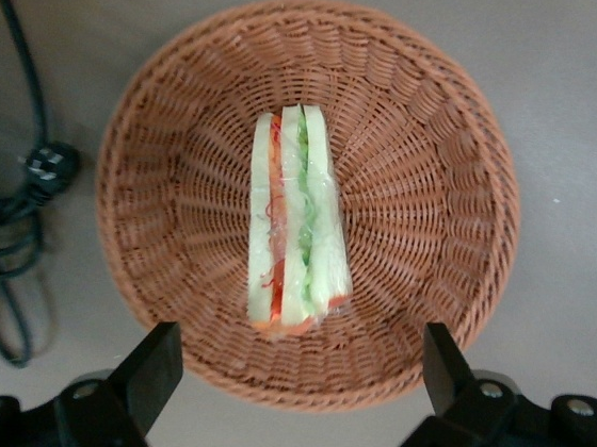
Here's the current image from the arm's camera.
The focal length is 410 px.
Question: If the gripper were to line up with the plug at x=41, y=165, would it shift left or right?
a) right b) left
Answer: b

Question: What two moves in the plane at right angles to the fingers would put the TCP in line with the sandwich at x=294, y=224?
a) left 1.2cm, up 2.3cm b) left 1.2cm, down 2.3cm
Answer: a

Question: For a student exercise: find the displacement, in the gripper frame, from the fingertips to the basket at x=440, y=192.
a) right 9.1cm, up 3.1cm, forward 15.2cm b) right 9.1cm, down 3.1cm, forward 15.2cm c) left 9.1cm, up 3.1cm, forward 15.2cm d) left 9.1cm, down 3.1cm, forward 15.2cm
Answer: a

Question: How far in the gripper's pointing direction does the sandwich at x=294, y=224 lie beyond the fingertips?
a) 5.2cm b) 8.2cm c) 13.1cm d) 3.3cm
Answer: b

